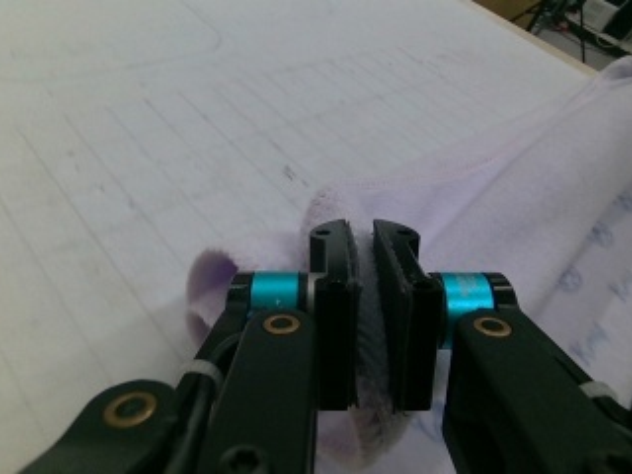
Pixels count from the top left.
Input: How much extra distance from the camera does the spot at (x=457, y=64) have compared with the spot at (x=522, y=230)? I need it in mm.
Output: About 174 mm.
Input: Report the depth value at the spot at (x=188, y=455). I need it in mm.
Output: About 52 mm.
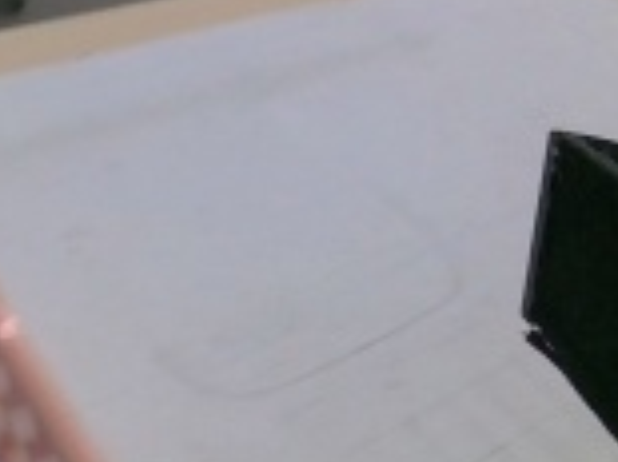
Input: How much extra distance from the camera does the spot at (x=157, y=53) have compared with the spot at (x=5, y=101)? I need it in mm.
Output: About 65 mm.
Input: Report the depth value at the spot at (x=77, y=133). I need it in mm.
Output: About 409 mm.
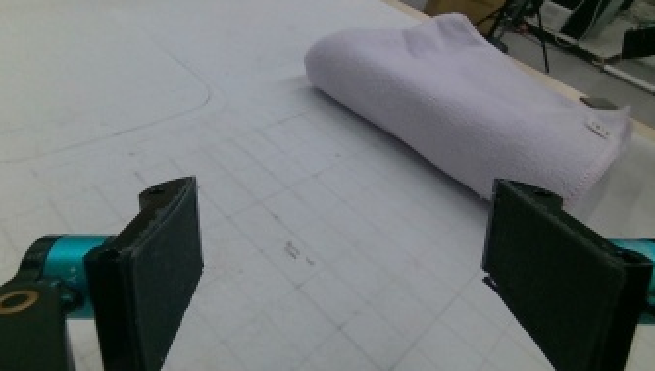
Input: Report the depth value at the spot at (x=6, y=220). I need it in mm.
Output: About 160 mm.
